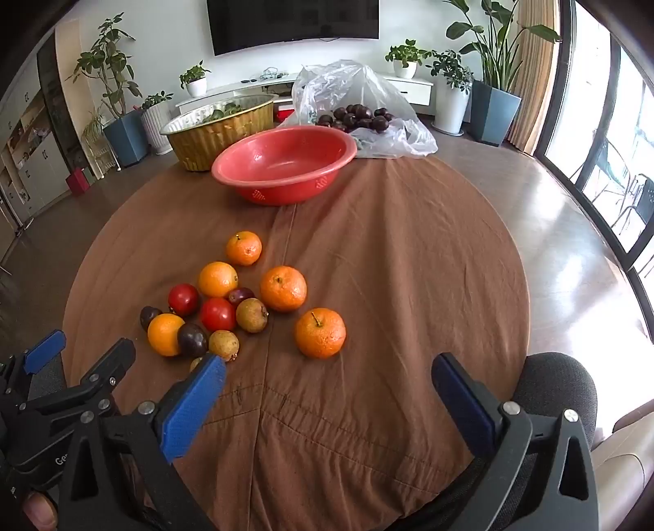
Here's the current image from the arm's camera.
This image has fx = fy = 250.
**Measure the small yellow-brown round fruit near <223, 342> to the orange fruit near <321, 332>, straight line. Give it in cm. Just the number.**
7.7

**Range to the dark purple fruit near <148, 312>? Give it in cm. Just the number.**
19.8

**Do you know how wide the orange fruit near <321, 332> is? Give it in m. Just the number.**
0.038

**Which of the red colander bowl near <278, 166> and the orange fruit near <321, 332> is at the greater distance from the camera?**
red colander bowl

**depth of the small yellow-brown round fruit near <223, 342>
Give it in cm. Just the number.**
18.0

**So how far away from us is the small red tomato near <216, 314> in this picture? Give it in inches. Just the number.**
7.6

